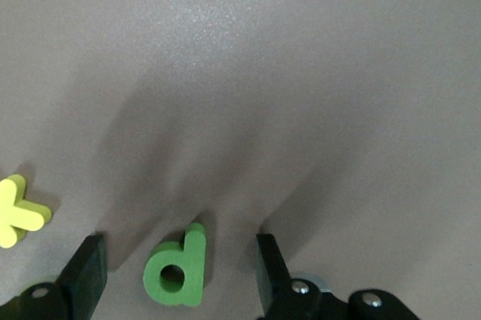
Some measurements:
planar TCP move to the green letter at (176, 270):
1 millimeter left / 5 millimeters down.
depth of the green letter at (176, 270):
154 millimeters.
